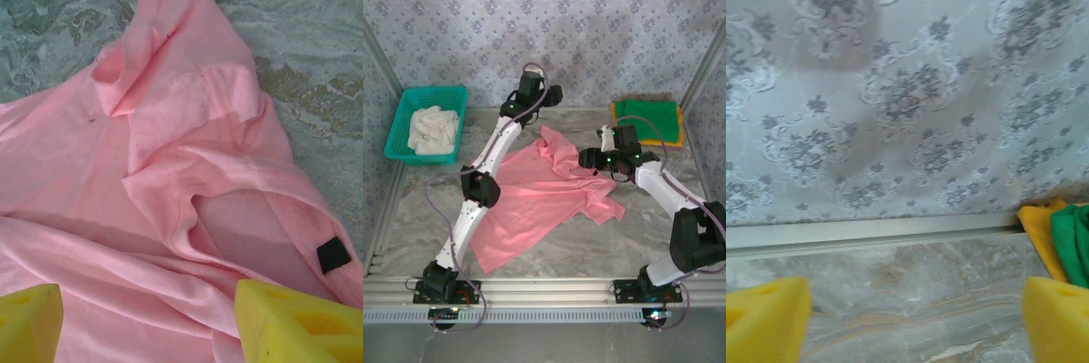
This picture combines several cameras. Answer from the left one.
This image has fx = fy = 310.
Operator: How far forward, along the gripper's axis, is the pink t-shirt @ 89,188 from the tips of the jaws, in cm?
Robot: The pink t-shirt @ 89,188 is 20.0 cm ahead.
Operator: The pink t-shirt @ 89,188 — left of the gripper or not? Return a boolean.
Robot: true
